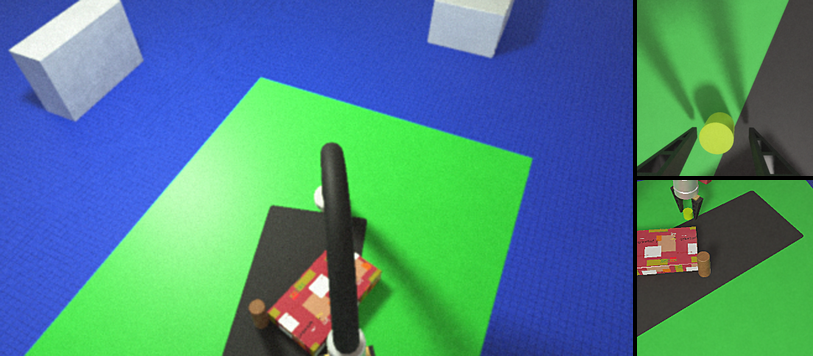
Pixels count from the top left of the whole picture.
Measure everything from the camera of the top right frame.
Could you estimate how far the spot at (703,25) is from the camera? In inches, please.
4.5 inches
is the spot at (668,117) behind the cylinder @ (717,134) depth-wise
yes
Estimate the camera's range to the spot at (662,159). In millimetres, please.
77 millimetres
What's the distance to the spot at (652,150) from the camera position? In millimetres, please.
141 millimetres
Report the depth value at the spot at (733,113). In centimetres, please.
12.3 centimetres
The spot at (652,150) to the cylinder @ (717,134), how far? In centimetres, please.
9.7 centimetres
